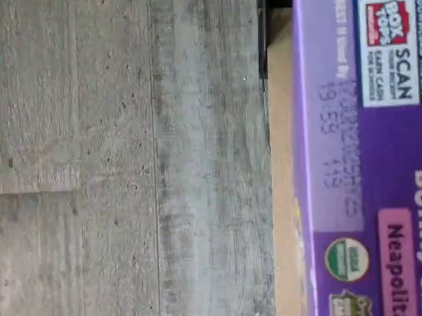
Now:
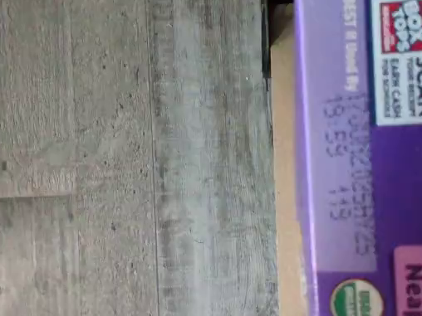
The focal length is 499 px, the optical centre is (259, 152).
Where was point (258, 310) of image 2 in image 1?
[255, 301]
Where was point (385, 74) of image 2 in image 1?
[370, 63]
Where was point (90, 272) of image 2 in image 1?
[94, 265]
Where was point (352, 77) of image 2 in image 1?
[343, 66]
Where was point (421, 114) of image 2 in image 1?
[400, 97]
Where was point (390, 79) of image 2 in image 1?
[374, 67]
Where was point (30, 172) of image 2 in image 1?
[35, 169]
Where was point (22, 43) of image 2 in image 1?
[29, 45]
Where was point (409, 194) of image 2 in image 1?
[390, 165]
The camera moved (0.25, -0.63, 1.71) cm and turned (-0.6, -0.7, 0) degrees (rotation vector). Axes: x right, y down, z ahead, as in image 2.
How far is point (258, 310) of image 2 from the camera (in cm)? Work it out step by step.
In image 1: (255, 301)
Lens distortion: small
With the camera's turn undone = (255, 301) rotated by (0.6, 0.7, 0) degrees = (261, 295)
Parallax in y = 295 - 310 = -15 px
Pixels from centre = 295 - 152 = 143 px
Depth = (focal length × move down - pixels from centre × move ahead) / parallax = (499 × (-0.63) - 143 × 1.71) / (-15) = (-314.37 - 244.53) / (-15) = -558.9 / (-15) = 37.3 cm
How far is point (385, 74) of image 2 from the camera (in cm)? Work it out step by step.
In image 1: (370, 63)
Lens distortion: small
With the camera's turn undone = (370, 63) rotated by (0.6, 0.7, 0) degrees = (377, 57)
Parallax in y = 57 - 74 = -17 px
Pixels from centre = 57 - 152 = -95 px
Depth = (focal length × move down - pixels from centre × move ahead) / parallax = (499 × (-0.63) - (-95) × 1.71) / (-17) = (-314.37 - (-162.45)) / (-17) = -151.92 / (-17) = 8.9 cm
